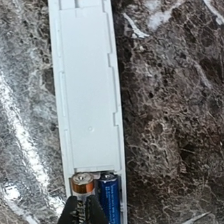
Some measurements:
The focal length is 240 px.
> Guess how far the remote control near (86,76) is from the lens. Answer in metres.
0.104 m or so.
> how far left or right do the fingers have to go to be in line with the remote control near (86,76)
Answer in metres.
For the remote control near (86,76): 0.002 m to the right.
